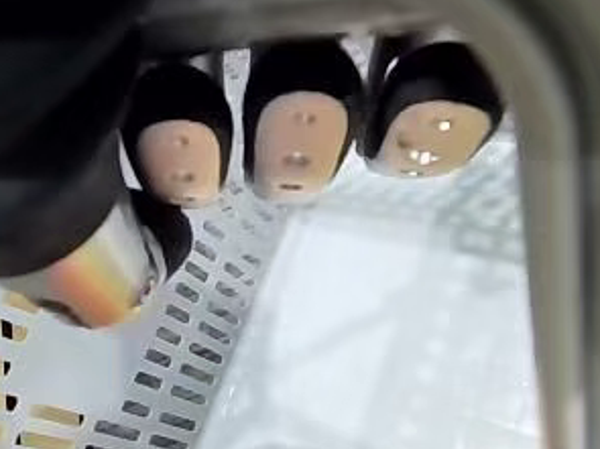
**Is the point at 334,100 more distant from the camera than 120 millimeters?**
no

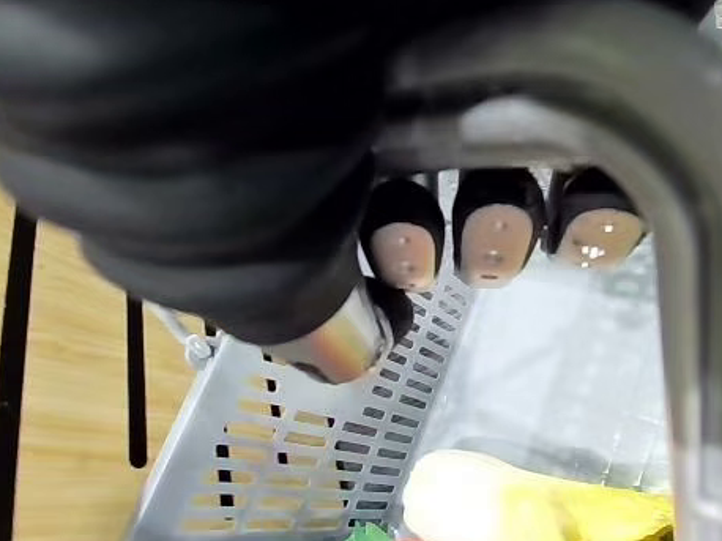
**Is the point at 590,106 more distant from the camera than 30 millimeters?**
yes

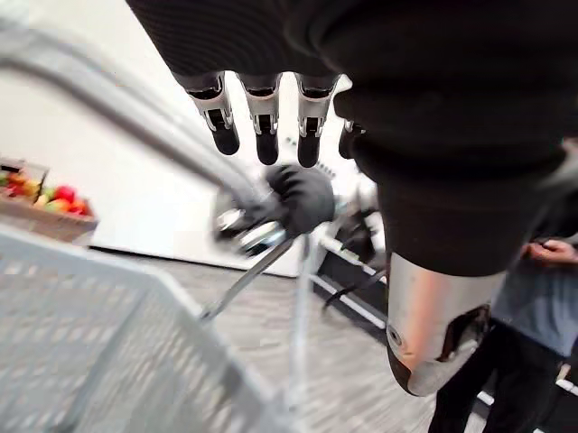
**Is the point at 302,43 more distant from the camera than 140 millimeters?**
no

